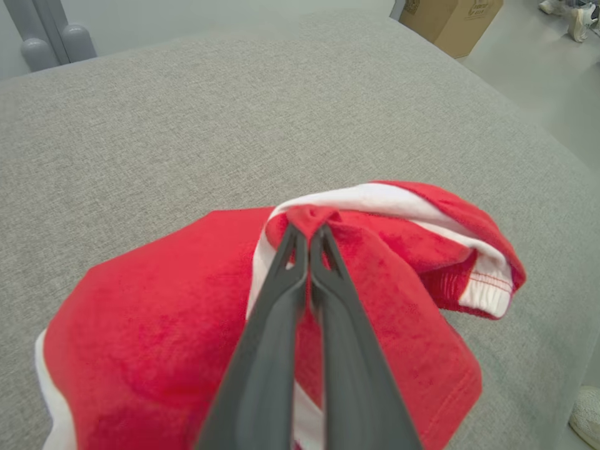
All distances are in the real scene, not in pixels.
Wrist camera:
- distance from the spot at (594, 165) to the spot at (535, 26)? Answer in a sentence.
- I get 108.0 cm.
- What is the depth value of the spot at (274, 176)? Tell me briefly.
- Approximately 22.4 cm.
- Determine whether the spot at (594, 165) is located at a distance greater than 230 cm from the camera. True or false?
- false
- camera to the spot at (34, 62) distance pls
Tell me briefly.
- 42.7 cm from the camera.
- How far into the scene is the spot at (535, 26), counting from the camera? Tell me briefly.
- Approximately 160.2 cm.
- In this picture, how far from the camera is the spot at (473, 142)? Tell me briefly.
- 31.3 cm or so.
